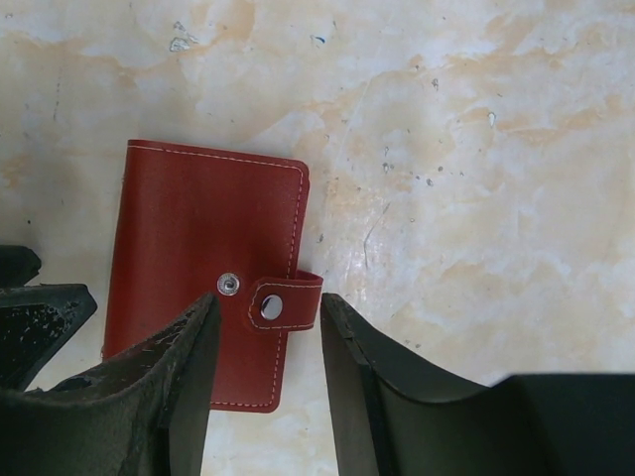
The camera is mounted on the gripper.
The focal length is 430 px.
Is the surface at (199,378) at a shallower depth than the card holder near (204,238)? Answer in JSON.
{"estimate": true}
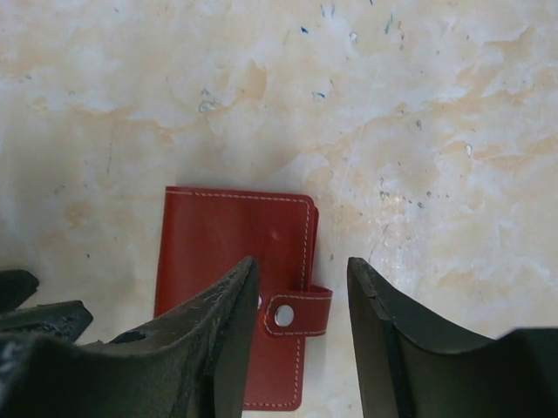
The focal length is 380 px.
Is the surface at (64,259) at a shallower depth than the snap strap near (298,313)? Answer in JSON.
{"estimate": false}
